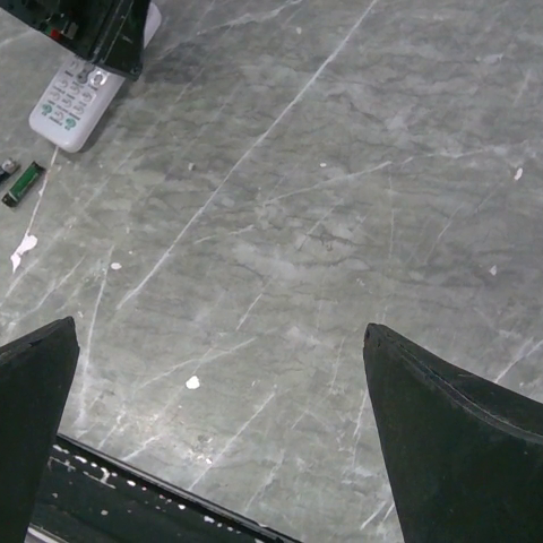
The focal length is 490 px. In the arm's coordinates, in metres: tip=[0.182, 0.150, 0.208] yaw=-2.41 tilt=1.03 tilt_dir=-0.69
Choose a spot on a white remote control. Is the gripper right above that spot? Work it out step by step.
White remote control: pixel (82, 89)
Going straight down, the gripper lands at: (297, 334)
Offset right in the image ≈ -0.159 m
Offset up in the image ≈ 0.186 m
Image right, in the arm's axes = (cos(yaw), sin(yaw)) = (cos(-2.41), sin(-2.41)) = (-0.744, -0.668)
Image up, in the arm's axes = (-sin(yaw), cos(yaw)) = (0.668, -0.744)
Move = offset right × image right + offset up × image up = -0.159 × (-0.744, -0.668) + 0.186 × (0.668, -0.744) = (0.243, -0.032) m
Goal = tip + move = (0.182, 0.150) + (0.243, -0.032) = (0.425, 0.118) m
Length of the move = √(0.243² + (-0.032)²) = 0.245 m
Lined up (within 0.02 m)? 0.245 ≥ 0.02, so no
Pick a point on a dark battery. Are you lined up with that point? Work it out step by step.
Dark battery: pixel (32, 174)
Going straight down, the gripper lands at: (297, 334)
Offset right in the image ≈ -0.210 m
Offset up in the image ≈ 0.127 m
Image right, in the arm's axes = (cos(yaw), sin(yaw)) = (cos(-2.41), sin(-2.41)) = (-0.744, -0.668)
Image up, in the arm's axes = (-sin(yaw), cos(yaw)) = (0.668, -0.744)
Move = offset right × image right + offset up × image up = -0.210 × (-0.744, -0.668) + 0.127 × (0.668, -0.744) = (0.241, 0.046) m
Goal = tip + move = (0.182, 0.150) + (0.241, 0.046) = (0.423, 0.196) m
Length of the move = √(0.241² + 0.046²) = 0.245 m
Lined up (within 0.02 m)? 0.245 ≥ 0.02, so no
